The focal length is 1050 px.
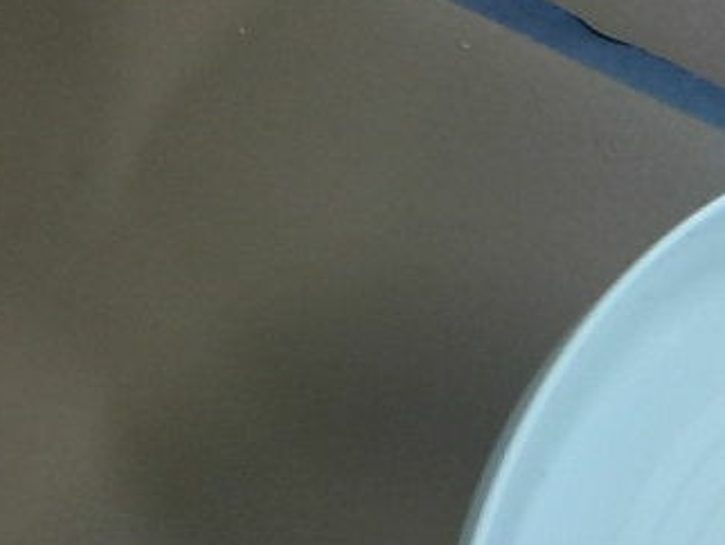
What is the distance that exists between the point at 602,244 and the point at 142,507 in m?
0.110

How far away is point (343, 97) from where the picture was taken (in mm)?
202

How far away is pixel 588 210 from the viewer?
227 millimetres

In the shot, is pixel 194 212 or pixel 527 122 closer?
pixel 194 212

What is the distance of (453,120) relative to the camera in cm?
21.3

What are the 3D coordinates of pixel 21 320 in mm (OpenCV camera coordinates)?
(-59, 8, 183)

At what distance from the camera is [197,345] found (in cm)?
19.5

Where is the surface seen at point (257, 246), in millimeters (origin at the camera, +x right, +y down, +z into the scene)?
(-20, -5, 198)

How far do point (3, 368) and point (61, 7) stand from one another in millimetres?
63

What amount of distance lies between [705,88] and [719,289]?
73 millimetres

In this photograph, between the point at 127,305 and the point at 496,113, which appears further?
the point at 496,113

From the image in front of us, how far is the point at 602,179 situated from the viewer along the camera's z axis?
0.228 m

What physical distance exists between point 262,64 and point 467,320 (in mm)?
67

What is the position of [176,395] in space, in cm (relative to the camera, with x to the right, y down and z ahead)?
(-3.4, 2.2, 19.5)

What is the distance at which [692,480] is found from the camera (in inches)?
7.47

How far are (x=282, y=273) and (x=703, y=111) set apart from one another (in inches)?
4.46

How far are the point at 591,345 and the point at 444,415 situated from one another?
0.044 m

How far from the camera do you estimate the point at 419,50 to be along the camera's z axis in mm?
208

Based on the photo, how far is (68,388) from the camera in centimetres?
18.8

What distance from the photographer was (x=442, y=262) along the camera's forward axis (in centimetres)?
21.4

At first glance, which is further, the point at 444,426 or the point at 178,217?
the point at 444,426
